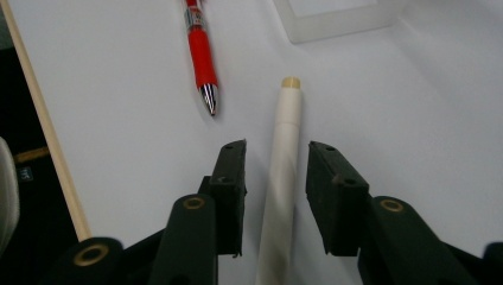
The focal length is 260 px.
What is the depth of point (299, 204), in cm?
12.1
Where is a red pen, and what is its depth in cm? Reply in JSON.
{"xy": [199, 50], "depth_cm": 14.5}
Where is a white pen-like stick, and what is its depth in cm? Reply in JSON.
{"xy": [285, 147], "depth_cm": 12.4}
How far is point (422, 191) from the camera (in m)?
0.123
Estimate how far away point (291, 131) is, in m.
0.127
